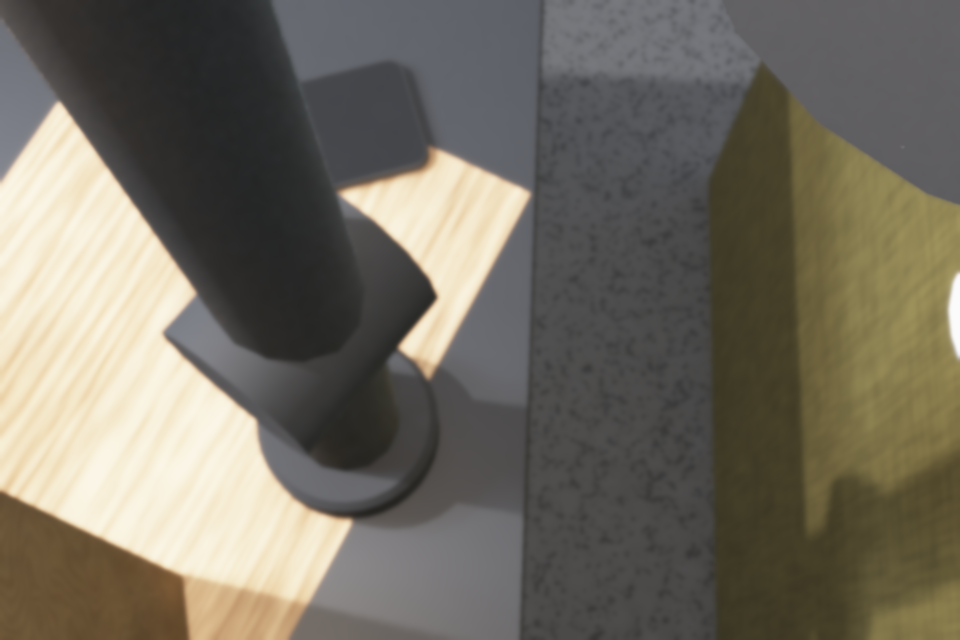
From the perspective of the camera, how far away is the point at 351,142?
69.0 centimetres

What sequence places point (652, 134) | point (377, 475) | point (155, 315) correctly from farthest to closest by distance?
point (652, 134) → point (155, 315) → point (377, 475)

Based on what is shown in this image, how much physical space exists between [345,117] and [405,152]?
42 millimetres

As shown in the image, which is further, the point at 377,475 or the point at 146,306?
the point at 146,306

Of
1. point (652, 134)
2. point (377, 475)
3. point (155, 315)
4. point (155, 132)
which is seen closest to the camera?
point (155, 132)

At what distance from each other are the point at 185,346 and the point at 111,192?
0.302 m

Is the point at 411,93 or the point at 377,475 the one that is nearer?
the point at 377,475

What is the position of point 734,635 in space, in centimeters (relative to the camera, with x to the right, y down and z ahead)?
(25.1, 31.1, 117.5)

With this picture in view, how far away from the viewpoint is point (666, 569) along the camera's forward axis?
50.75 inches

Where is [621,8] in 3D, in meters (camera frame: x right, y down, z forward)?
(0.179, -0.394, 1.507)

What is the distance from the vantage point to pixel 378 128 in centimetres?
69.2

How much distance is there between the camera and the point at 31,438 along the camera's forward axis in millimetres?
643

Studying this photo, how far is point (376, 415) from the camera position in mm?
533

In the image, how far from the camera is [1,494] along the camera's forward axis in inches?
14.98

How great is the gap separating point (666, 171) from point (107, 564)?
1061 mm

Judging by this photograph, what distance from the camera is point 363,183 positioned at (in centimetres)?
68.6

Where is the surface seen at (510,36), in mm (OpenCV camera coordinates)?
(18, -172, 722)

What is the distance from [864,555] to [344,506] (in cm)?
37.9

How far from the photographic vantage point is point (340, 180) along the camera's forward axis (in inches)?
26.85

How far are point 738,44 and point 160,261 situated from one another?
1010mm

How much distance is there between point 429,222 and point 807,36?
1.795ft

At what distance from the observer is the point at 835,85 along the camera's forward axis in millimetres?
145

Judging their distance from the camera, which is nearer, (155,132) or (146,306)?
(155,132)
